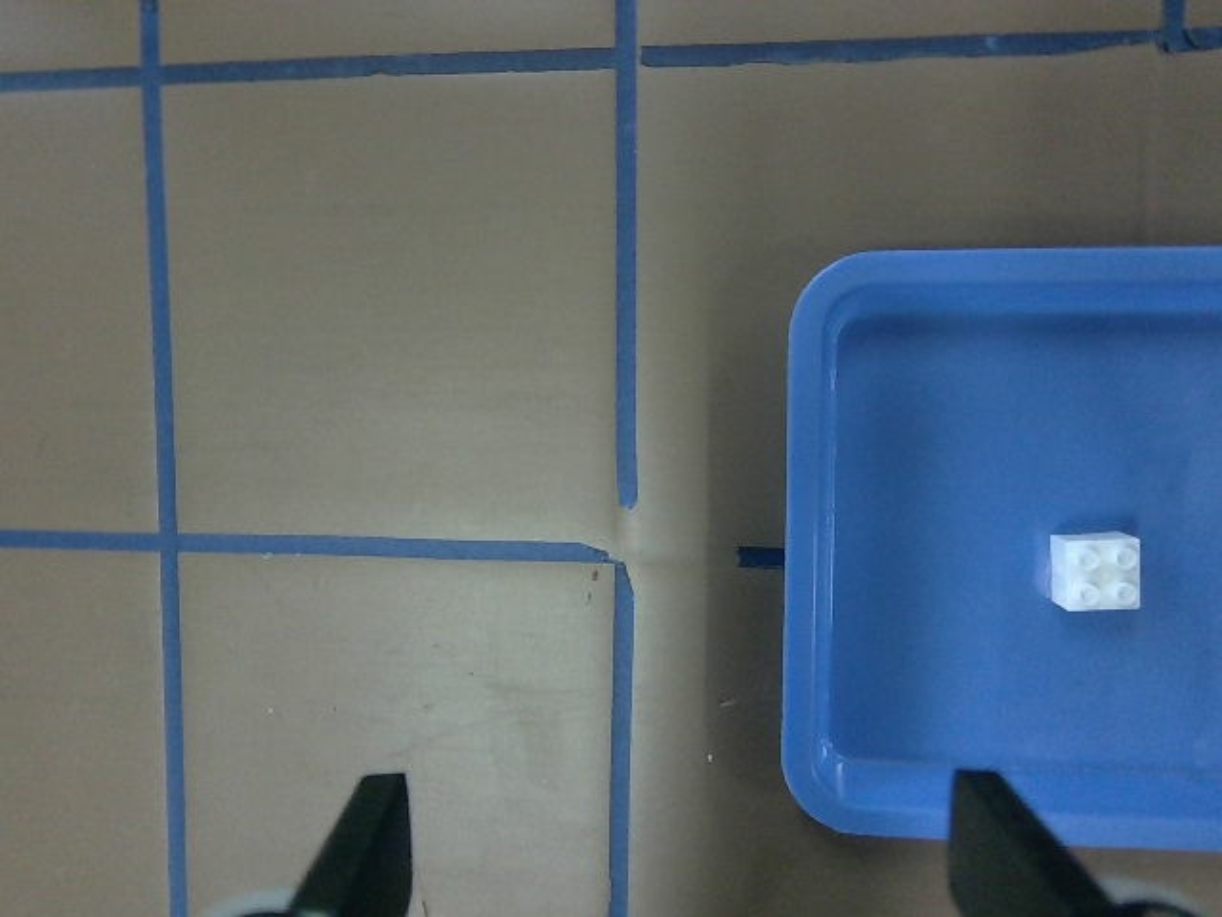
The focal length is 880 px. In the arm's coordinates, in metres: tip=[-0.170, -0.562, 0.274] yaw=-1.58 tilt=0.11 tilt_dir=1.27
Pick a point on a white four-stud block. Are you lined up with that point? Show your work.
White four-stud block: pixel (1096, 568)
Going straight down, the gripper lands at: (699, 535)
Gap right in the image ≈ 0.178 m
Gap up in the image ≈ -0.009 m
Image right, in the arm's axes = (cos(yaw), sin(yaw)) = (cos(-1.58), sin(-1.58)) = (-0.009, -1.000)
Image up, in the arm's axes = (-sin(yaw), cos(yaw)) = (1.000, -0.009)
Move = gap right × image right + gap up × image up = 0.178 × (-0.009, -1.000) + (-0.009) × (1.000, -0.009) = (-0.011, -0.178) m
New position = tip + move = (-0.170, -0.562) + (-0.011, -0.178) = (-0.181, -0.740) m
Length of the move = √((-0.011)² + (-0.178)²) = 0.178 m
Lined up (within 0.02 m)? 0.178 ≥ 0.02, so no
